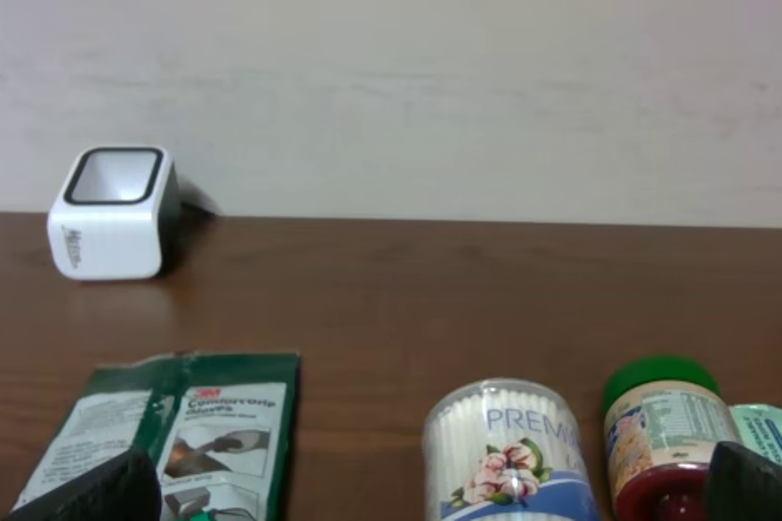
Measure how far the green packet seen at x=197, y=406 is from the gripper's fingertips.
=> 26.4 cm
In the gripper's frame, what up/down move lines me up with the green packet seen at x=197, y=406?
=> 12.1 cm down
